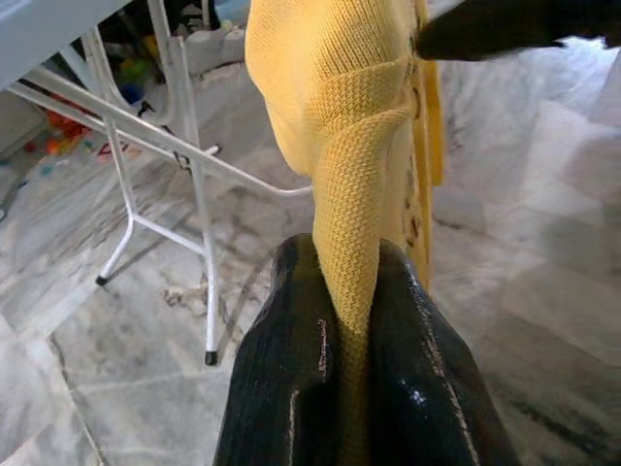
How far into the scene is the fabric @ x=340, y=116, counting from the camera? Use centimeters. 7.3 centimeters
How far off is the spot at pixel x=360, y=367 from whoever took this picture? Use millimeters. 62 millimeters
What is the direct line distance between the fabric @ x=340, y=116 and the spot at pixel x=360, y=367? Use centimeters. 4.4 centimeters
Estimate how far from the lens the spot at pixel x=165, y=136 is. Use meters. 0.668 meters
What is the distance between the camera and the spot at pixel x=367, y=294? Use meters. 0.065 meters
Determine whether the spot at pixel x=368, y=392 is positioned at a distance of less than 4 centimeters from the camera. no
